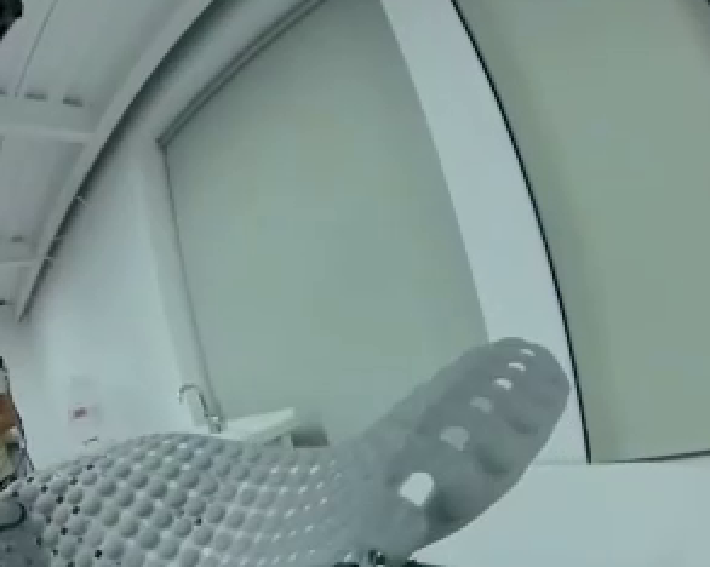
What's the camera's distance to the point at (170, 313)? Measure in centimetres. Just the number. 200.7
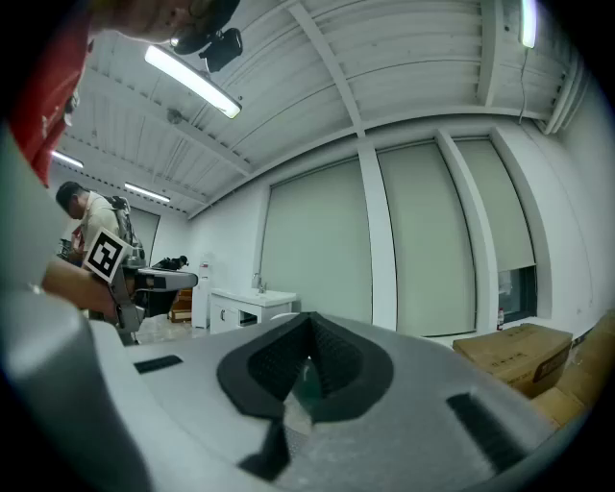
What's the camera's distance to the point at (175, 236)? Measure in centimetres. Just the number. 452.3
